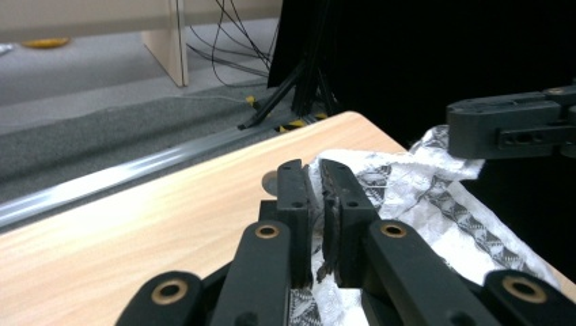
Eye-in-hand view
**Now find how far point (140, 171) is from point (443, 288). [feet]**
~4.0 feet

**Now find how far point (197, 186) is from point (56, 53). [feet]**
~5.7 feet

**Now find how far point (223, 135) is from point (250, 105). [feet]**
~1.0 feet

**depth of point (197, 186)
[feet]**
~1.3 feet

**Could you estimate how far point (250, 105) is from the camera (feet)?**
~5.2 feet

